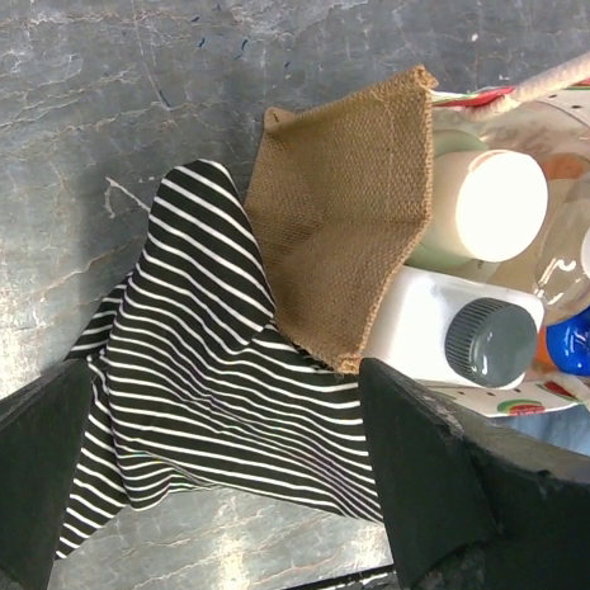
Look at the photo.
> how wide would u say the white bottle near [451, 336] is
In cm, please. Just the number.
4.3
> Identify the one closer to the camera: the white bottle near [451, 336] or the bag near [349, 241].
white bottle
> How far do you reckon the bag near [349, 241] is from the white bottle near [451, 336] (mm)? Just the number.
73
